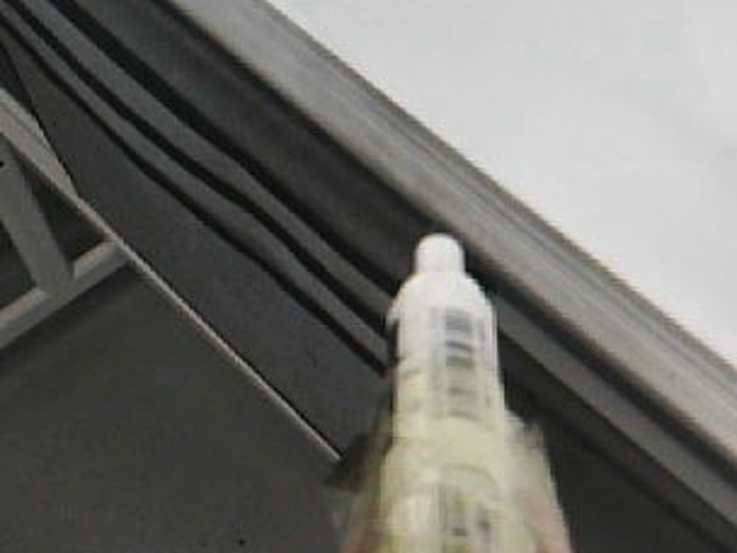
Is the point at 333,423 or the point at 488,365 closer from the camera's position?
the point at 488,365

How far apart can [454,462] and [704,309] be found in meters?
0.18

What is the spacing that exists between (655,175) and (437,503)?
196mm

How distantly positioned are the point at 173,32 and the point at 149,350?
2.627 feet

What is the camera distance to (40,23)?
64.5cm

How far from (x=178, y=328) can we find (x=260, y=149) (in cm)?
80.9

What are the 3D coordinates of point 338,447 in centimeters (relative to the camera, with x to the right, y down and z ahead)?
(-1.8, 10.3, 71.1)

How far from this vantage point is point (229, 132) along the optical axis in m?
0.54

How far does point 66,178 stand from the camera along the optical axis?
0.87m

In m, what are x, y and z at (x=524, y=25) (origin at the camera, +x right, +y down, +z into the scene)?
(0.041, -0.066, 0.316)

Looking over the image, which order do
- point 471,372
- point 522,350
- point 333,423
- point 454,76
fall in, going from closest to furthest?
point 471,372, point 454,76, point 522,350, point 333,423

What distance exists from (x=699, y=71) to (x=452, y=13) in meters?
0.08

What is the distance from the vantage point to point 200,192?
0.61 meters

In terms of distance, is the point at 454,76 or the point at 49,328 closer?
the point at 454,76

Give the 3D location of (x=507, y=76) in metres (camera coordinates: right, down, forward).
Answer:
(0.038, -0.054, 0.322)

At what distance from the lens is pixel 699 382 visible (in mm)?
294

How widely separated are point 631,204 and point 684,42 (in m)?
0.04

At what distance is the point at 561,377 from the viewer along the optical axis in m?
0.45

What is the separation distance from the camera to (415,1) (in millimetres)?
338

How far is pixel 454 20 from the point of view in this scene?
33.1 centimetres

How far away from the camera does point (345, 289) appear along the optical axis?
20.98 inches

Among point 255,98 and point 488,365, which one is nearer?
point 488,365

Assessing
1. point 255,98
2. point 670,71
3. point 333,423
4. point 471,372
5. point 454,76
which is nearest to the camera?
point 471,372
